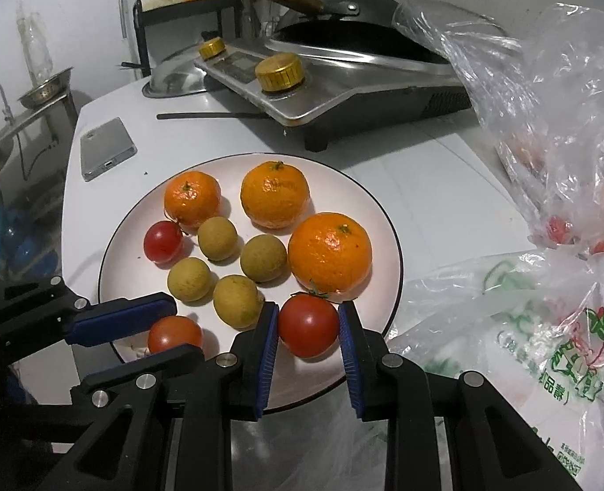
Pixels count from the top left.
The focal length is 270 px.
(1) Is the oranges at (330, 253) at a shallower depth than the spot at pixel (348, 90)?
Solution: yes
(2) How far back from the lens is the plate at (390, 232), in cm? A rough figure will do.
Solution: That's 15 cm.
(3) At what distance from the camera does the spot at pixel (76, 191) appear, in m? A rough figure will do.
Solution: I'd estimate 0.23 m.
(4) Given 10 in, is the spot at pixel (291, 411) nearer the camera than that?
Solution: yes
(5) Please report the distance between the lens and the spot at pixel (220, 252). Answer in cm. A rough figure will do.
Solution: Its depth is about 15 cm.
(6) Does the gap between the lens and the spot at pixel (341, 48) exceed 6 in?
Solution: yes
